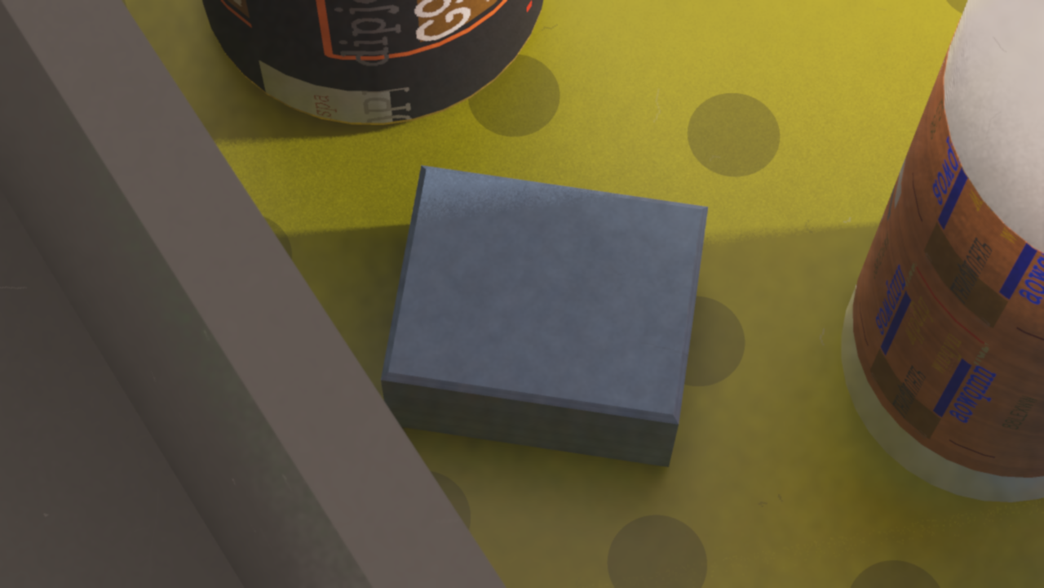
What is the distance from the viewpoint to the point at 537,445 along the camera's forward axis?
396 millimetres

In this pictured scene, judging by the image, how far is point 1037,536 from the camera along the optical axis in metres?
0.393

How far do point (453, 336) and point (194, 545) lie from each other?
2.31 inches

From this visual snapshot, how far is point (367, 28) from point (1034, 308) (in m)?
0.127

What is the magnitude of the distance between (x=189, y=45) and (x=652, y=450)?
0.392 ft

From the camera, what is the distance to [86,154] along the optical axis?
0.188 m

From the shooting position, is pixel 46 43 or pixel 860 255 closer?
pixel 46 43

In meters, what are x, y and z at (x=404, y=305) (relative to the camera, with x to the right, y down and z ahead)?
(-0.020, 0.002, 0.380)

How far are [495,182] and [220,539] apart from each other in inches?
3.04

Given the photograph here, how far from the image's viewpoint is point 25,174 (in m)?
0.298

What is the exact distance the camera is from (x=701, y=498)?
0.395 metres

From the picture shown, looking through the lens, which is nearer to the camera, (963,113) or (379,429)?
(379,429)

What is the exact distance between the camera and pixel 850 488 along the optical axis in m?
0.396

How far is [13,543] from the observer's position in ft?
1.273

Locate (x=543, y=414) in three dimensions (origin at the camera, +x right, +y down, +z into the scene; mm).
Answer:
(4, 20, 380)

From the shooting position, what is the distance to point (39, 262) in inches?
16.03
